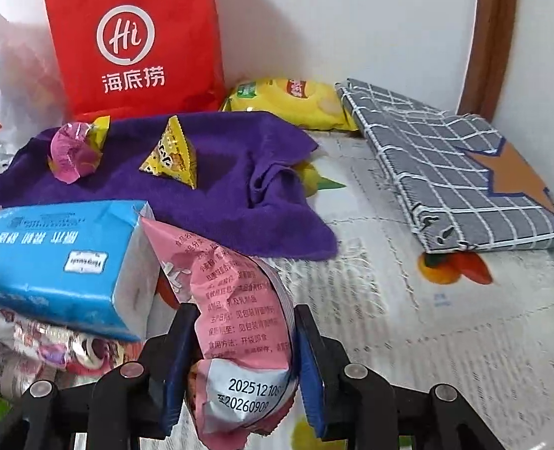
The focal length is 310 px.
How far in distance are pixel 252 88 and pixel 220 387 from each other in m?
0.41

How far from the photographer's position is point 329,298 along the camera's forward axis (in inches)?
8.30

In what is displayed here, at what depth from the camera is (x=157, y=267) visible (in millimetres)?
212

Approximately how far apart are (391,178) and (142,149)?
0.969 ft

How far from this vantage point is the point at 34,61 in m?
0.32

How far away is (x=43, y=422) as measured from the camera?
0.144ft

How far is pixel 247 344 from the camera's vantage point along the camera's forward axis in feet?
0.29

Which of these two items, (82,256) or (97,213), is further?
(97,213)

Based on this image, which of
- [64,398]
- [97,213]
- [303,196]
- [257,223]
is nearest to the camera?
[64,398]

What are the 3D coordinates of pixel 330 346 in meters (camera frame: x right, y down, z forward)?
(0.017, 0.037, 0.088)

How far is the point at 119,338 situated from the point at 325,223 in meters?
0.19

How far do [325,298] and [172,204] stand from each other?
16.1cm

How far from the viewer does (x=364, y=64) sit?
454mm

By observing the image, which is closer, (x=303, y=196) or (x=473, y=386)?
(x=473, y=386)

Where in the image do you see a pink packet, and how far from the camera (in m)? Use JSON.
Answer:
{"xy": [238, 318], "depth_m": 0.091}

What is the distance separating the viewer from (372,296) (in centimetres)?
21.1

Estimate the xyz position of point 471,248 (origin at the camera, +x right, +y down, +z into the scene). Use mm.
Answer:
(170, 19, 230)

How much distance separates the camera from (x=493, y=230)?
0.23 m
